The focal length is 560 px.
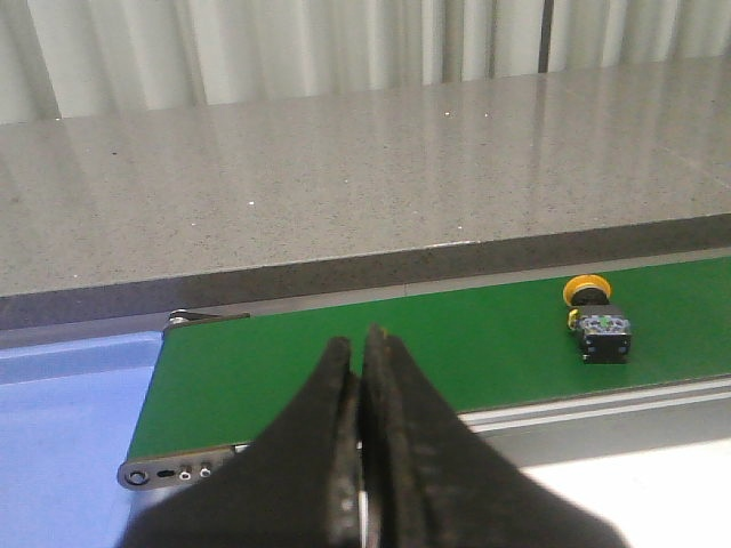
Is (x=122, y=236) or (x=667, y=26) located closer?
(x=122, y=236)

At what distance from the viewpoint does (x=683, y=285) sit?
516 millimetres

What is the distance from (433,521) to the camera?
0.202 ft

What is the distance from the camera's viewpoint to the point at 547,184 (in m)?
0.673

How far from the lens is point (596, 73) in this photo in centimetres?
113.1

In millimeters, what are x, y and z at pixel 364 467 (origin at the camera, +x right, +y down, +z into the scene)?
(0, 43, 110)

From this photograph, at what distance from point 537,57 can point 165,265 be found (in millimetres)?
906

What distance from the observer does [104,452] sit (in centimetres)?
48.4

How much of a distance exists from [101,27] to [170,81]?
0.486 ft

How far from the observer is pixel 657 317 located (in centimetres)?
47.9

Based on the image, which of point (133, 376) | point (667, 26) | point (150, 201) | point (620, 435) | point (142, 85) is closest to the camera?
point (620, 435)

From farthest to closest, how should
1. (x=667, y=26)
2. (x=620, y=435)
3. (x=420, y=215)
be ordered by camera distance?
1. (x=667, y=26)
2. (x=420, y=215)
3. (x=620, y=435)

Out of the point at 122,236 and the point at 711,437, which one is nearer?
the point at 711,437

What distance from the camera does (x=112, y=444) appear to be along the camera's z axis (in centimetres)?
49.1

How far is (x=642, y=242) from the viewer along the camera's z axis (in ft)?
1.920

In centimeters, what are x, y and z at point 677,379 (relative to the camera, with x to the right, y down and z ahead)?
(23.0, 9.7, 41.8)

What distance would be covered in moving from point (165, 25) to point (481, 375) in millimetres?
945

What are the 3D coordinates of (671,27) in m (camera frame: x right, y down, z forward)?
(0.631, -0.458, 1.170)

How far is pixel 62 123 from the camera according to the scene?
1.074 meters

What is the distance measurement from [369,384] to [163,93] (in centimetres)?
113.0

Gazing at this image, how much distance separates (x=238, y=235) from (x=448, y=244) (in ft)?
0.753

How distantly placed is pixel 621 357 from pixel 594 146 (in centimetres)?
42.1

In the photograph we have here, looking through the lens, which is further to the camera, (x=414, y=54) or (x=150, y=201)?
(x=414, y=54)
